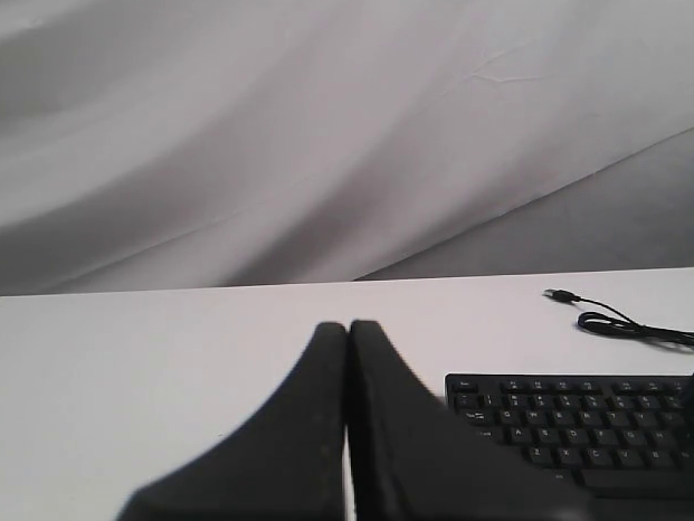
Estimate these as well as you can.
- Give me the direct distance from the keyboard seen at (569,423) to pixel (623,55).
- 445 mm
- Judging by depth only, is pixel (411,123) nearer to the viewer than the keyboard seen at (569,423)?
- No
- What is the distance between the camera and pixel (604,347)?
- 434 mm
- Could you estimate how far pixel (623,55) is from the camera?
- 596 mm
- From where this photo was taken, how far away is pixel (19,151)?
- 712 mm
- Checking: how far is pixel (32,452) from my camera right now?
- 434 mm
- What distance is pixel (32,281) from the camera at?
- 810 mm
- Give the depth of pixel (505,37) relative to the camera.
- 595 mm
